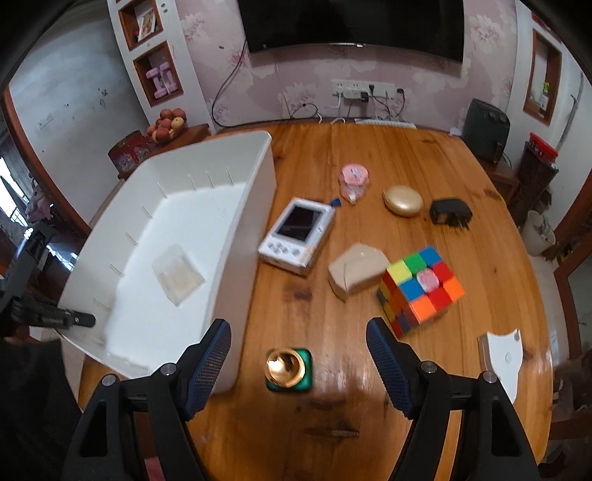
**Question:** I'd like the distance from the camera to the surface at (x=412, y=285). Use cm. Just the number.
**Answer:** 16.8

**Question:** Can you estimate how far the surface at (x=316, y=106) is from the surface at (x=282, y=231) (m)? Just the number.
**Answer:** 1.197

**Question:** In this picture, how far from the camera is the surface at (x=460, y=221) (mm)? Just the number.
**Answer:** 248

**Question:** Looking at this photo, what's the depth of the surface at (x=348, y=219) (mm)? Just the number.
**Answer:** 288

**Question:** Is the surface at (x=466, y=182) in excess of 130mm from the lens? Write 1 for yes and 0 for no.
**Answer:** 1

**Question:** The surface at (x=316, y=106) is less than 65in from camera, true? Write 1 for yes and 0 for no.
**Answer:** 1

